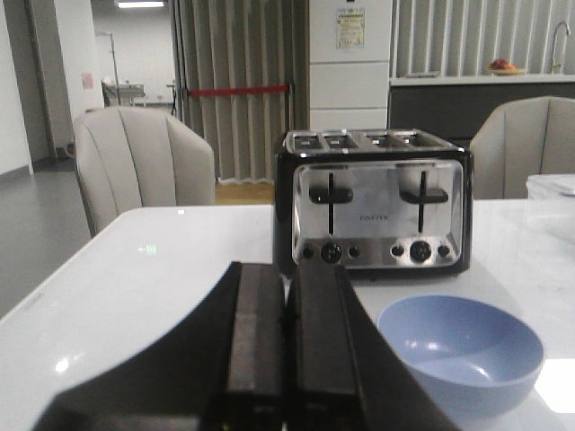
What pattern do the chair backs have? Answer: Vertical ribbed lines
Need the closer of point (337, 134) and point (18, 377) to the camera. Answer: Point (18, 377)
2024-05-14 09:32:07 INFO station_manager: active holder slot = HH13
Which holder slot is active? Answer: The active holder slot is HH13.
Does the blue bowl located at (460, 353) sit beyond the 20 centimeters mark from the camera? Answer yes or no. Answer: Yes
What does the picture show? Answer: A dark gripper points across a white table towards a black and silver toaster and a blue bowl, with pale chairs and curtains behind.
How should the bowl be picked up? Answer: Grip it gently by the rim and keep it level.
